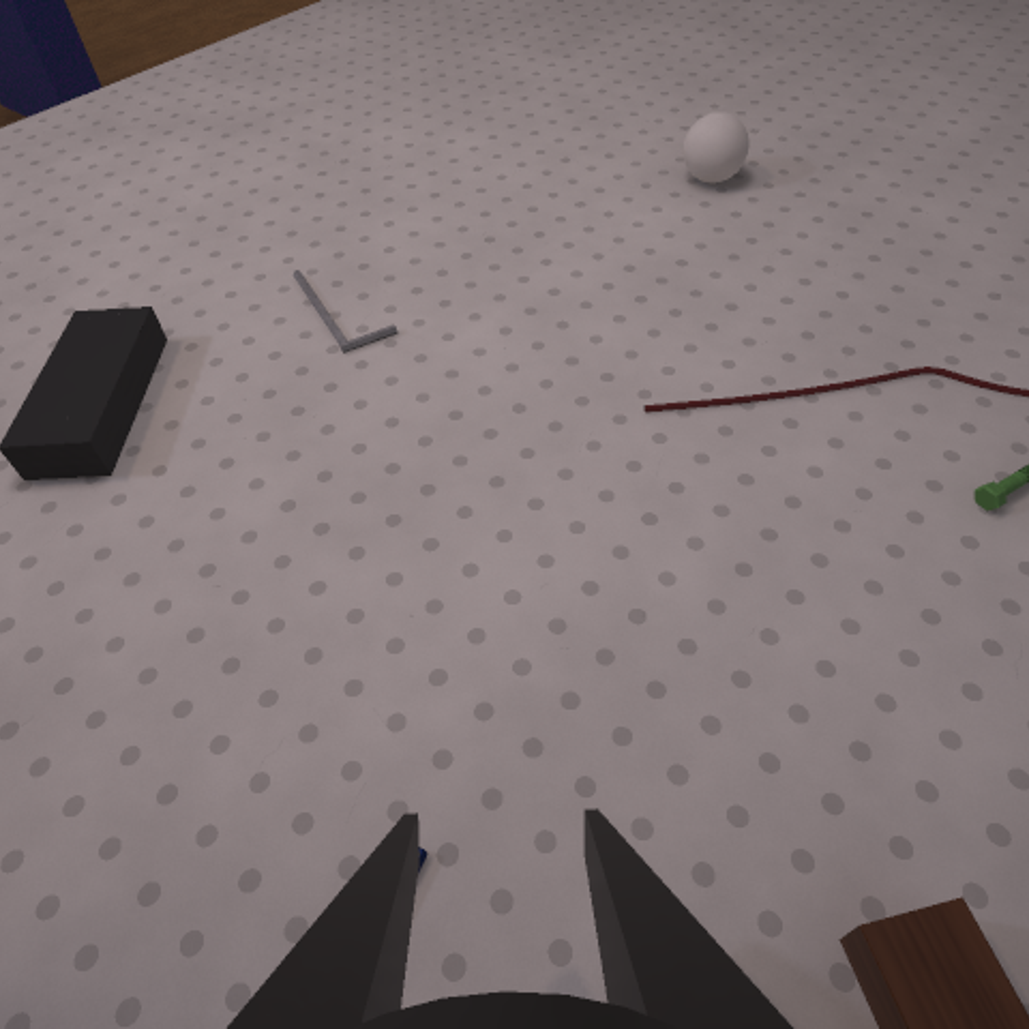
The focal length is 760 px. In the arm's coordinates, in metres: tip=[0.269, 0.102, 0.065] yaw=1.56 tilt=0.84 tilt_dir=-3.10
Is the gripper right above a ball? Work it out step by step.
Ball: pixel (717, 146)
Spot straight below the gripper: (512, 894)
Error right in the image ≈ 0.126 m
Error up in the image ≈ 0.382 m
Image right, in the arm's axes = (cos(yaw), sin(yaw)) = (cos(1.56), sin(1.56)) = (0.011, 1.000)
Image up, in the arm's axes = (-sin(yaw), cos(yaw)) = (-1.000, 0.011)
Move = error right × image right + error up × image up = 0.126 × (0.011, 1.000) + 0.382 × (-1.000, 0.011) = (-0.381, 0.130) m
Target = tip + move = (0.269, 0.102) + (-0.381, 0.130) = (-0.112, 0.232) m
Distance to move = √((-0.381)² + 0.130²) = 0.403 m
Lined up (within 0.02 m)? 0.403 ≥ 0.02, so no
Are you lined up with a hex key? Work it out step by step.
Hex key: pixel (333, 326)
Spot straight below the gripper: (512, 894)
Error right in the image ≈ -0.085 m
Error up in the image ≈ 0.262 m
Image right, in the arm's axes = (cos(yaw), sin(yaw)) = (cos(1.56), sin(1.56)) = (0.011, 1.000)
Image up, in the arm's axes = (-sin(yaw), cos(yaw)) = (-1.000, 0.011)
Move = error right × image right + error up × image up = -0.085 × (0.011, 1.000) + 0.262 × (-1.000, 0.011) = (-0.263, -0.082) m
Target = tip + move = (0.269, 0.102) + (-0.263, -0.082) = (0.006, 0.020) m
Distance to move = √((-0.263)² + (-0.082)²) = 0.275 m
Lined up (within 0.02 m)? 0.275 ≥ 0.02, so no
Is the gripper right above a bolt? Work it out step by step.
Bolt: pixel (1002, 489)
Spot straight below the gripper: (512, 894)
Error right in the image ≈ 0.188 m
Error up in the image ≈ 0.132 m
Image right, in the arm's axes = (cos(yaw), sin(yaw)) = (cos(1.56), sin(1.56)) = (0.011, 1.000)
Image up, in the arm's axes = (-sin(yaw), cos(yaw)) = (-1.000, 0.011)
Move = error right × image right + error up × image up = 0.188 × (0.011, 1.000) + 0.132 × (-1.000, 0.011) = (-0.130, 0.189) m
Target = tip + move = (0.269, 0.102) + (-0.130, 0.189) = (0.139, 0.291) m
Distance to move = √((-0.130)² + 0.189²) = 0.229 m
Lined up (within 0.02 m)? 0.229 ≥ 0.02, so no
